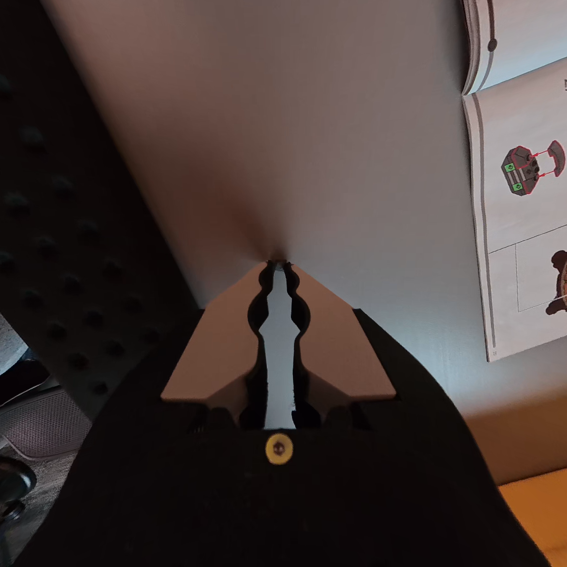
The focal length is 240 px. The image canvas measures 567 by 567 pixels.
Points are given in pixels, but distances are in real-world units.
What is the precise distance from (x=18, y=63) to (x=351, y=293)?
0.203m

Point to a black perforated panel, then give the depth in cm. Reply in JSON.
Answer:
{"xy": [61, 245], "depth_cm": 12.4}

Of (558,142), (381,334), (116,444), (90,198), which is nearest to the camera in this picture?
(116,444)

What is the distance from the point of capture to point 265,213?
0.487 feet

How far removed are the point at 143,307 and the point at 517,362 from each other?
29.1 centimetres

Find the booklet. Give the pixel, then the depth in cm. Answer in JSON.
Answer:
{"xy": [521, 214], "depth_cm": 16.1}

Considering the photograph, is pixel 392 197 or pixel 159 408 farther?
pixel 392 197

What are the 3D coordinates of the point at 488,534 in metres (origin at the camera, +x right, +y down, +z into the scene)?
(0.034, 0.042, 0.040)

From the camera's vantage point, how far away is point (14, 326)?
0.136 metres

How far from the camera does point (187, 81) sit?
12.4cm

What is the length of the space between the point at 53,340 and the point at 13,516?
5.731 feet

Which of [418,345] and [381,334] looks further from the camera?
[418,345]

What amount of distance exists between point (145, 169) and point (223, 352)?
0.394 ft

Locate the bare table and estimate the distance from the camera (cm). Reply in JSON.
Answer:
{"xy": [276, 122], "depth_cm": 13.4}

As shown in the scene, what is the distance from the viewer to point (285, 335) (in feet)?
0.577

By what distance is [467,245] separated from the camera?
0.165m

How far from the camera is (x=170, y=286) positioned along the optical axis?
0.471 feet

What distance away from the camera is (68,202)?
118 millimetres

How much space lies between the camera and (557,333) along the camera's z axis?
19.4cm

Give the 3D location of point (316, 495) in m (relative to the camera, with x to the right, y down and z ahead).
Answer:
(0.006, 0.039, 0.044)
